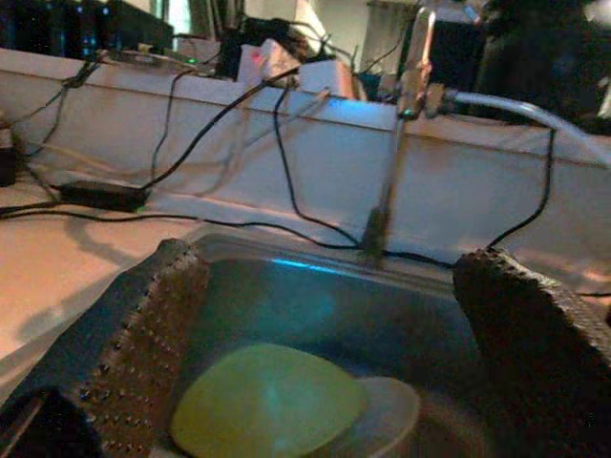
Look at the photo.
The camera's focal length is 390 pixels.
Length of the straight line joining the surface at x=279, y=159 and the tap pipe at x=396, y=144?
[a] 18.0 cm
[b] 33.4 cm
a
From the camera's point of view, is the pale dish at x=386, y=408 or the tap pipe at x=396, y=144 farther away?
[a] the pale dish
[b] the tap pipe
b
Is it the surface at x=242, y=181 or the green plate at x=266, y=412 that's closer to the camera?
[a] the surface at x=242, y=181
[b] the green plate at x=266, y=412
b
Measure how far the surface at x=242, y=181 and the pale dish at x=386, y=408 are from each other.
[a] 8.6 cm
[b] 18.2 cm
[c] 82.6 cm
[d] 38.8 cm
d
At what distance from the camera does the surface at x=116, y=262 appear?
[a] 46.4 cm
[b] 15.7 cm
[c] 9.1 cm
[d] 27.0 cm
a
Does the camera see the surface at x=573, y=379 at a greater distance than the surface at x=279, y=159?
[a] Yes
[b] No
b
What is the distance between the camera and the surface at x=262, y=324?
[a] 105.9 cm
[b] 56.1 cm
[c] 199.6 cm
[d] 376.4 cm
b
